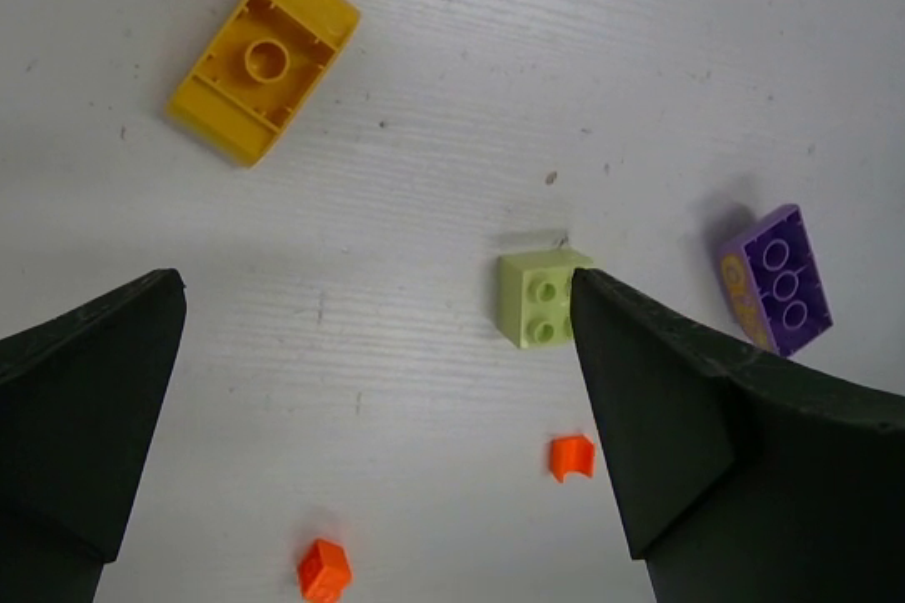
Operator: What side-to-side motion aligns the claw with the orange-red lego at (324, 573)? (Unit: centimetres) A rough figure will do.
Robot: About 2 centimetres to the left.
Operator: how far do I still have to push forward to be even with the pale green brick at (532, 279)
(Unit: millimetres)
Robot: That'd be 49 millimetres.
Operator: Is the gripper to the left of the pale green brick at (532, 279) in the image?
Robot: yep
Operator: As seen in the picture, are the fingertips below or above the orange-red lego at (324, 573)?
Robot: The fingertips appear above the orange-red lego at (324, 573) in the picture.
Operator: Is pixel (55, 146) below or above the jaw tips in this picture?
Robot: In the picture, pixel (55, 146) is above the jaw tips.
